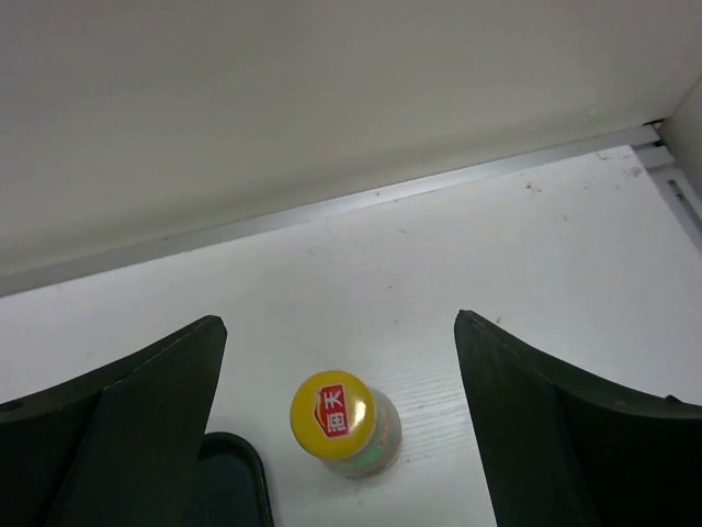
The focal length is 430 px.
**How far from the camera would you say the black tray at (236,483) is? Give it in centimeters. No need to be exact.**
~33 cm.

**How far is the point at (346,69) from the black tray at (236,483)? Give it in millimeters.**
~320 mm.

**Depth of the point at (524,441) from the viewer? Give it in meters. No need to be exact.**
~0.09 m.

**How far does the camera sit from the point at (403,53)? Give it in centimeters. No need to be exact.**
~31 cm.

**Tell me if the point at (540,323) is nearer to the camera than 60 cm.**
Yes.

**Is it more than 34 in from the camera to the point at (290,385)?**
No.

